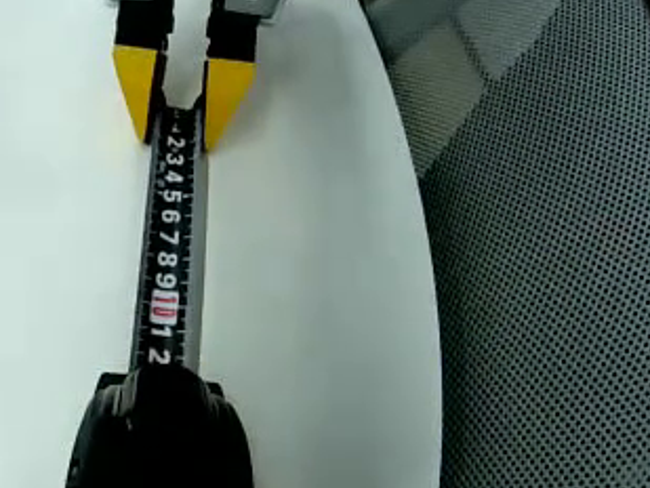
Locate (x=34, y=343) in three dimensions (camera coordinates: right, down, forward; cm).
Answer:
(-11.4, 4.0, 14.7)

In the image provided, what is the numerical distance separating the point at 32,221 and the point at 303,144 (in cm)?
14.0

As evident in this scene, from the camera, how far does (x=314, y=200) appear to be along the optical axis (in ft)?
0.712

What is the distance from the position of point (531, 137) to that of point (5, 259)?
0.287 metres

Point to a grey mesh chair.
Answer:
(594, 299)

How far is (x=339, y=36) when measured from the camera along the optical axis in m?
0.283

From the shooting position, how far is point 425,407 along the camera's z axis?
193 mm

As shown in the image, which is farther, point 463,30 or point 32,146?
point 463,30

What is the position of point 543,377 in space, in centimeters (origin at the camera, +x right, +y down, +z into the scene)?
(11.6, 6.1, 20.1)

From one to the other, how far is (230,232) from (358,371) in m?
0.083

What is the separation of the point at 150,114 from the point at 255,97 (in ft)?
0.203

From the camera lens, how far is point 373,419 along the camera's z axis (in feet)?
0.598

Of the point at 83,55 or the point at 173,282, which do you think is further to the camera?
the point at 83,55

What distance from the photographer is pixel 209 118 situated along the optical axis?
0.201m

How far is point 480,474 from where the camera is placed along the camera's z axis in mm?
203

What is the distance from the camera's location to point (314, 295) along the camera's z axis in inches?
7.72

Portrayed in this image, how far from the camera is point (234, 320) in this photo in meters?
0.180

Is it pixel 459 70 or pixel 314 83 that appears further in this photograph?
pixel 459 70
